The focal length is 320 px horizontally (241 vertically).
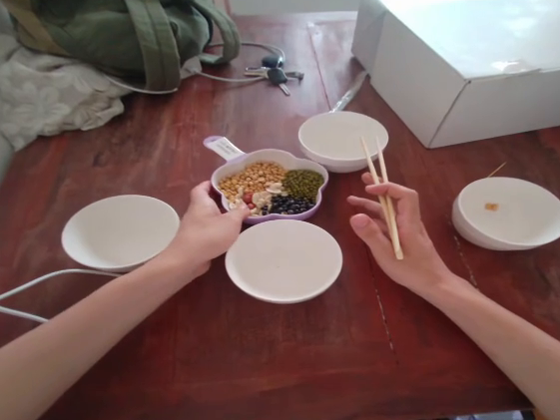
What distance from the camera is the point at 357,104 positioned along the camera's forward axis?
57.8cm

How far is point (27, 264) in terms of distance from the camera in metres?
0.394

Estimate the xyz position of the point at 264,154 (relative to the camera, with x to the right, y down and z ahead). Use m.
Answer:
(-0.020, -0.099, 0.469)

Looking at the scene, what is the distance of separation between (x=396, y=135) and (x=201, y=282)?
41.6 centimetres

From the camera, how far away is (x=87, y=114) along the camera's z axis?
1.781 ft

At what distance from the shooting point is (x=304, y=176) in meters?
0.432

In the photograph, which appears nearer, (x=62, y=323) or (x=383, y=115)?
(x=62, y=323)

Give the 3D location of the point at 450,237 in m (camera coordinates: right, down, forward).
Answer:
(0.217, 0.046, 0.384)

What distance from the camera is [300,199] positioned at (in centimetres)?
41.1

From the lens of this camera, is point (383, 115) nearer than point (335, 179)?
No

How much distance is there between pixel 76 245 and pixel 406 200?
0.343 metres

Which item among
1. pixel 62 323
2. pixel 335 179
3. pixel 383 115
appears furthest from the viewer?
pixel 383 115

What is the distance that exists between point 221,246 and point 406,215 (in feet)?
0.602

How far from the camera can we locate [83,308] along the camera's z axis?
0.253 metres

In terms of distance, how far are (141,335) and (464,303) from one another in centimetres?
33.1

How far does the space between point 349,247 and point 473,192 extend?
16.3 centimetres

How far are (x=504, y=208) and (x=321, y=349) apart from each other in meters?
0.285

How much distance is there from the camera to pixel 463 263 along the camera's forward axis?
357 mm

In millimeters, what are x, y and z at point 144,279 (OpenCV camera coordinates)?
(-113, 78, 264)

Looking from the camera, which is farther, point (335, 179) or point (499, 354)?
point (335, 179)

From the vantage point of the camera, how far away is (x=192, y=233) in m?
0.299

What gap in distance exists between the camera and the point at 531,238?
315 mm

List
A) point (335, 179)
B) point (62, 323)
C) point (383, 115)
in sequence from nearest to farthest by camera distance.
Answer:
point (62, 323) → point (335, 179) → point (383, 115)
